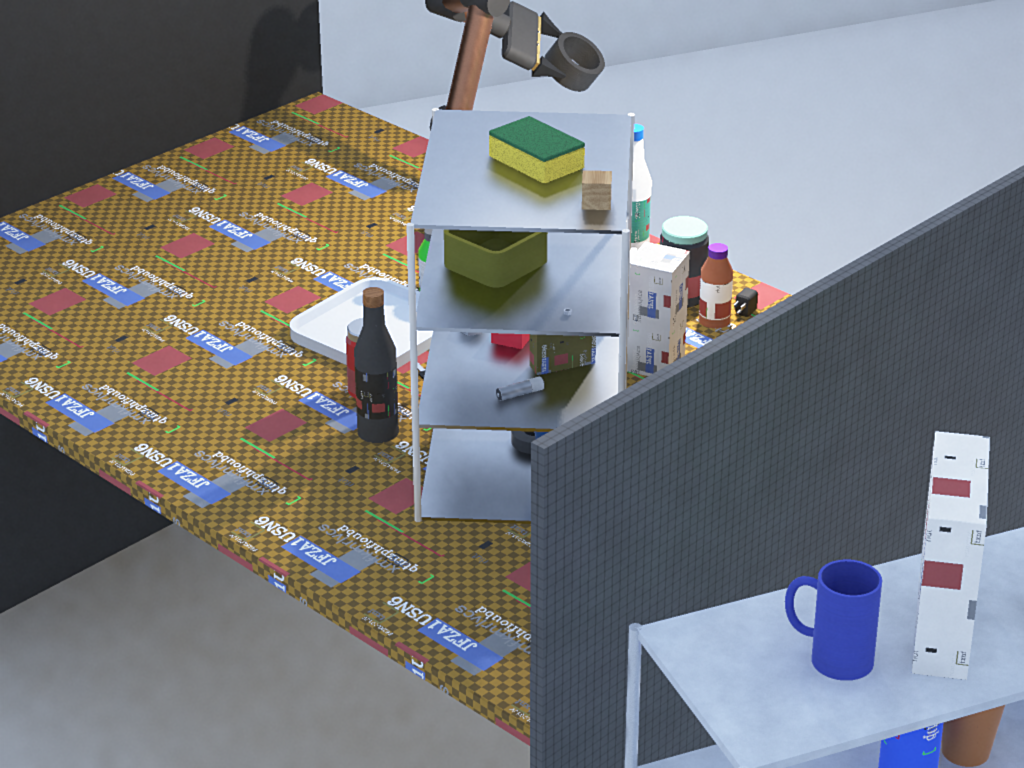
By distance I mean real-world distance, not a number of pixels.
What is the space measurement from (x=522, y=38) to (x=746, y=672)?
1.819 metres

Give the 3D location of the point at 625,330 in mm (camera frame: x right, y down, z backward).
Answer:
(146, -69, -2980)

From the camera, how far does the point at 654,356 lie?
3459 mm

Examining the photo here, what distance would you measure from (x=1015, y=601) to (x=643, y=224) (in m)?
1.312

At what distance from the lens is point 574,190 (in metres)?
3.006

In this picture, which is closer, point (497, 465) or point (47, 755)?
point (497, 465)

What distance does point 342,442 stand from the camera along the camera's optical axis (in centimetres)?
332.7

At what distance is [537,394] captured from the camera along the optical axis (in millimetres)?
3143

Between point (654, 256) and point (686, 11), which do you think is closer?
point (654, 256)

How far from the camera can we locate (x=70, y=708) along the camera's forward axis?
403.2 centimetres

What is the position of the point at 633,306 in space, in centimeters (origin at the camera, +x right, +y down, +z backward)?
(18.0, -11.5, -343.2)

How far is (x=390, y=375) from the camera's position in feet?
10.750

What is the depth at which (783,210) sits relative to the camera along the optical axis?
5.653 metres

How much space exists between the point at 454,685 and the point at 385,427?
1.828ft

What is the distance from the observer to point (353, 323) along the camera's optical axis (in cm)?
339.0

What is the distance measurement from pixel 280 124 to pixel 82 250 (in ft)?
1.860

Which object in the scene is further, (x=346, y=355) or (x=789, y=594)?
(x=346, y=355)

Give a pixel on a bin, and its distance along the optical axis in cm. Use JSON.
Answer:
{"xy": [494, 254], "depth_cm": 306.6}
